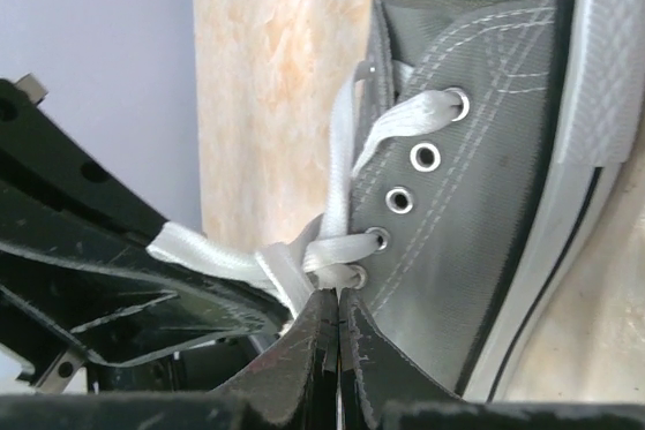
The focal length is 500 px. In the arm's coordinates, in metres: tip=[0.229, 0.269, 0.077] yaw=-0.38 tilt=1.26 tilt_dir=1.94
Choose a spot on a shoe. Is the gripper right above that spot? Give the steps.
Shoe: pixel (481, 140)
Where the gripper would land: (405, 291)
Gap right in the image ≈ 0.029 m
Gap up in the image ≈ 0.046 m
Image right, in the arm's axes = (cos(yaw), sin(yaw)) = (cos(-0.38), sin(-0.38)) = (0.929, -0.371)
Image up, in the arm's axes = (-sin(yaw), cos(yaw)) = (0.371, 0.929)
Move = gap right × image right + gap up × image up = 0.029 × (0.929, -0.371) + 0.046 × (0.371, 0.929) = (0.044, 0.032) m
Target = tip + move = (0.229, 0.269) + (0.044, 0.032) = (0.273, 0.301) m
Length of the move = √(0.044² + 0.032²) = 0.054 m
Lined up (within 0.02 m)? 0.054 ≥ 0.02, so no
